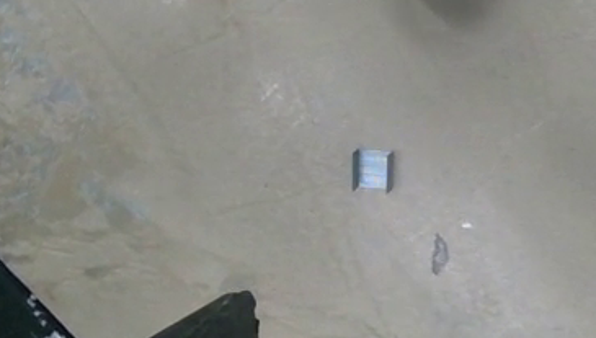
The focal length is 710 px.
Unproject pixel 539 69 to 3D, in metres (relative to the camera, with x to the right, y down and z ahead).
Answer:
(0.078, -0.033, 0.223)

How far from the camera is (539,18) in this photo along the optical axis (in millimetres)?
220

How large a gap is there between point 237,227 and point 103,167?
5.5 centimetres

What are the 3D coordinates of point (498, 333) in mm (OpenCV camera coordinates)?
(72, 60, 246)

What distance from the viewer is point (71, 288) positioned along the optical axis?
301mm

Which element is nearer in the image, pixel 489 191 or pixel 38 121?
pixel 489 191

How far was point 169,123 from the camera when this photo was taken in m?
0.271

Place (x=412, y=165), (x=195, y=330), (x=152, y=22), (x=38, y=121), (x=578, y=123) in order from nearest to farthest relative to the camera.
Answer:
1. (x=195, y=330)
2. (x=578, y=123)
3. (x=412, y=165)
4. (x=152, y=22)
5. (x=38, y=121)

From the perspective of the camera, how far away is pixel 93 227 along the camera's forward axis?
0.291m

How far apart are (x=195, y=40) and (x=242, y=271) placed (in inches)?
3.36

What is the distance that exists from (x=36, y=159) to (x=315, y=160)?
0.361ft

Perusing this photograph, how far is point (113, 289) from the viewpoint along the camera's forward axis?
295mm

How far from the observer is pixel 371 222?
25.3 centimetres

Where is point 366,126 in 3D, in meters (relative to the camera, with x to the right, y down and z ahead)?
(0.024, -0.014, 0.246)

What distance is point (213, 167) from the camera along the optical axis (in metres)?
0.269

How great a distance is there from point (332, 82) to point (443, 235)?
6.5cm

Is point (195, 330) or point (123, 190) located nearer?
point (195, 330)

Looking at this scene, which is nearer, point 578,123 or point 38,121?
point 578,123

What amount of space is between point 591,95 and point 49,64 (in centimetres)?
19.3

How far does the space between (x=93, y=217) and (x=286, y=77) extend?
96mm

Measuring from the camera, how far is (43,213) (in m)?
0.297

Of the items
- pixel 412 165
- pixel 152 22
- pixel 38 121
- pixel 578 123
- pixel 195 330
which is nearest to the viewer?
pixel 195 330

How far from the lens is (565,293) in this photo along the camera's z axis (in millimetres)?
235
